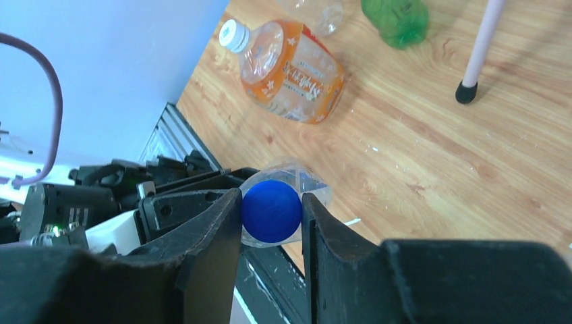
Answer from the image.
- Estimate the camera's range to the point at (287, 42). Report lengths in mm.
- 341 millimeters
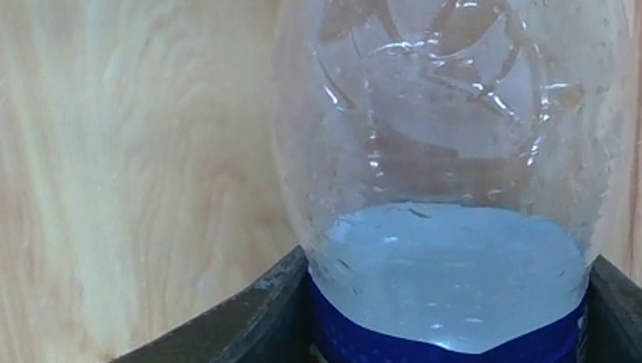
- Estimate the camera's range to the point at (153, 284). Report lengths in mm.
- 187 millimeters
